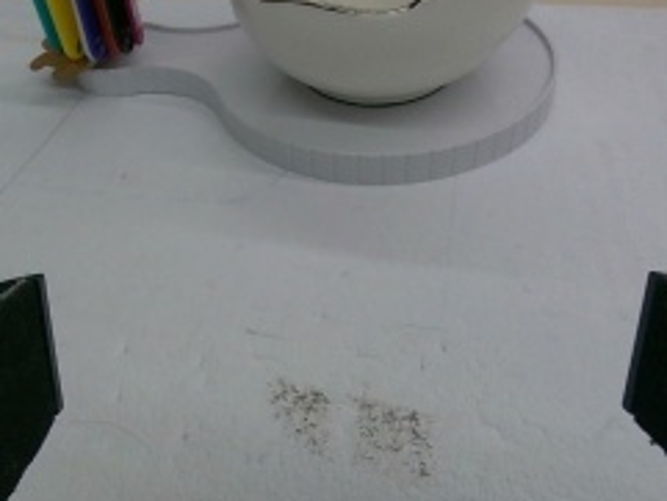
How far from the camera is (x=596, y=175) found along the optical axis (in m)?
0.260

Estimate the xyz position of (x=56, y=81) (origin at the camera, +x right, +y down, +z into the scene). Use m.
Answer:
(-0.160, -0.098, 0.337)

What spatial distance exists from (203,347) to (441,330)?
0.081 meters

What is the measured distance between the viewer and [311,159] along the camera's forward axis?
10.27 inches

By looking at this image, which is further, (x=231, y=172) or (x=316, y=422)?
(x=231, y=172)

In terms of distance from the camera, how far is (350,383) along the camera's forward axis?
0.629 feet

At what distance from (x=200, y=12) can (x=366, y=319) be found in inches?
10.74

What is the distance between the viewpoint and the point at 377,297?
0.217 metres

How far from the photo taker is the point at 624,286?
217mm

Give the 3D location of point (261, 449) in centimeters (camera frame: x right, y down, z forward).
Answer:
(-2.2, 5.9, 17.6)

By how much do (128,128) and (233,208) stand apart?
0.290 ft

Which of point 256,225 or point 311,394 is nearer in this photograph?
point 311,394

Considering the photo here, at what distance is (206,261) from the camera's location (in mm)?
231

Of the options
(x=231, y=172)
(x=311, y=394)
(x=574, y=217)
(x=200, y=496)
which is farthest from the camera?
(x=231, y=172)

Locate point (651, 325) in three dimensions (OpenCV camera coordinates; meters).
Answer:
(0.046, 0.011, 0.091)

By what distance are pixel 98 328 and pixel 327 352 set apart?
3.28 inches

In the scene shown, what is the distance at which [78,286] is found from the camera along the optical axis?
22.3 cm

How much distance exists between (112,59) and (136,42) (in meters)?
0.020

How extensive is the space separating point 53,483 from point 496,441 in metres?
0.131

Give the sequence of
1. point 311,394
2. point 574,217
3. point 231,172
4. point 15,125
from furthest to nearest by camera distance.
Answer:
point 15,125, point 231,172, point 574,217, point 311,394

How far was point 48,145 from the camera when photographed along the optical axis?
291 mm

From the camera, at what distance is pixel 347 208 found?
0.250 meters
